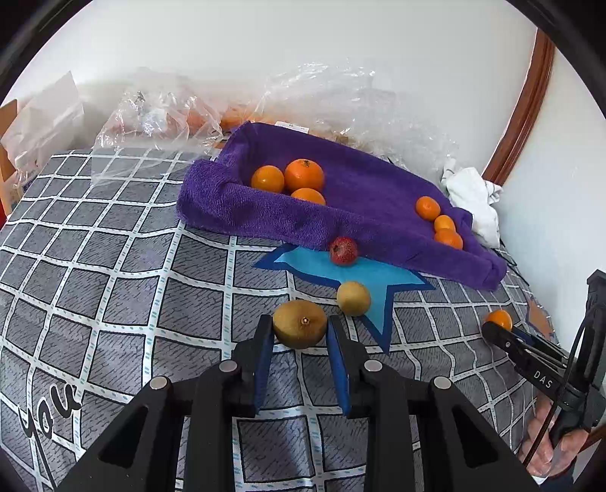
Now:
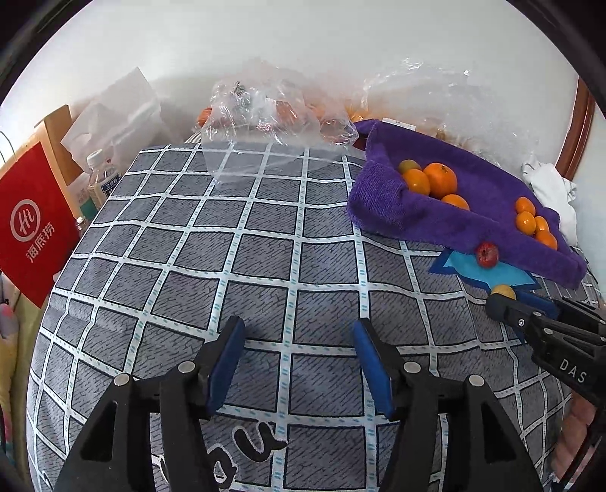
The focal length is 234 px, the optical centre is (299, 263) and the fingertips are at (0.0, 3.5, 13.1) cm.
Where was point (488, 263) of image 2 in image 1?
[341, 259]
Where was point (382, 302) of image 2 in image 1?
[178, 291]
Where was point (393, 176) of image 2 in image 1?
[219, 171]
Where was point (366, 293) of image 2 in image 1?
[165, 278]
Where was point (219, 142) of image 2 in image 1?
[108, 148]
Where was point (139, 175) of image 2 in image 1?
[45, 179]
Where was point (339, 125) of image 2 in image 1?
[210, 129]
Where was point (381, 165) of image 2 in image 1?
[213, 161]
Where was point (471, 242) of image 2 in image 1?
[319, 237]
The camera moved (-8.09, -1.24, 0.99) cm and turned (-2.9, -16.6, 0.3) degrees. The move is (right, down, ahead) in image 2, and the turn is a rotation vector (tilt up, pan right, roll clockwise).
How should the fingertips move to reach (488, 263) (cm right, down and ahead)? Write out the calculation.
In image 1: (341, 259)
Lens distortion: too large to triangulate
Depth ~ 15.3 cm
Right of the camera ~ 16.4 cm
Down from the camera ~ 0.0 cm
Offset = (right, down, depth) - fingertips = (16.4, 0.0, 15.3) - (0.0, 3.5, 13.1) = (16.4, -3.5, 2.2) cm
Between the fingers? no
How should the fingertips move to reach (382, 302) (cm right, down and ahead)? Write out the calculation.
In image 1: (178, 291)
Lens distortion: too large to triangulate
Depth ~ 13.1 cm
Right of the camera ~ 4.9 cm
Down from the camera ~ 2.3 cm
Offset = (right, down, depth) - fingertips = (4.9, 2.3, 13.1) - (0.0, 3.5, 13.1) = (4.9, -1.2, 0.0) cm
Between the fingers? maybe
